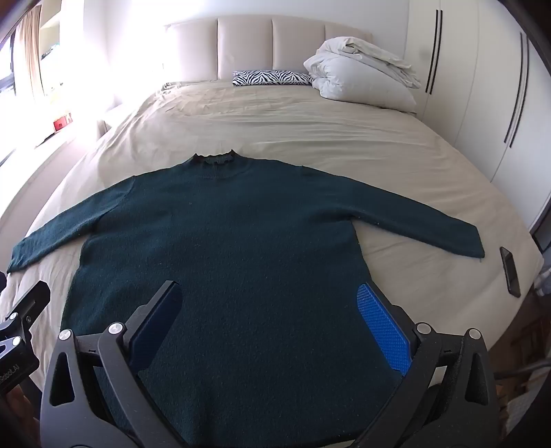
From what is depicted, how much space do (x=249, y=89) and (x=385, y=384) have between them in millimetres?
1516

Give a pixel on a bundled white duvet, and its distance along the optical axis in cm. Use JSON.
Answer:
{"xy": [362, 72], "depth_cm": 87.7}

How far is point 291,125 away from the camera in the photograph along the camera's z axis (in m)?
0.684

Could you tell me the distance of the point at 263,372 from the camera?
192mm

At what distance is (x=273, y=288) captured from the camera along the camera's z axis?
0.884 ft

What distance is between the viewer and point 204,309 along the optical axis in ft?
0.799

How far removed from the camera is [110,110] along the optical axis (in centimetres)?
138.4

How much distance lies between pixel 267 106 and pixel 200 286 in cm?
87.6

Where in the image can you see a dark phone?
[510, 271]

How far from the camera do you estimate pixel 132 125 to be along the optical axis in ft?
2.384

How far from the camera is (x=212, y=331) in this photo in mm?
225

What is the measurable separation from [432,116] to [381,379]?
210.5cm

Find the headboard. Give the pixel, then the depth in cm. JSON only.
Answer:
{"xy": [272, 45], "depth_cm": 129.2}

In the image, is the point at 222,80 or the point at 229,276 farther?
the point at 222,80

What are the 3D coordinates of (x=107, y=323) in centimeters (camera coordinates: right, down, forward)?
(-22.5, 14.4, 20.4)

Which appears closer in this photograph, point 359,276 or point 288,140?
point 359,276

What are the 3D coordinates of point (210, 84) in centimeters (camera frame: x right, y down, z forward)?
(-43.7, -101.2, 131.6)

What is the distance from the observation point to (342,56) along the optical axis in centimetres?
90.3

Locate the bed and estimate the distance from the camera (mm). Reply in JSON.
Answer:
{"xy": [310, 138], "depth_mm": 607}

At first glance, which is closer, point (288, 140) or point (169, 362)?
point (169, 362)

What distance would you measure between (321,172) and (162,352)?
0.460 m
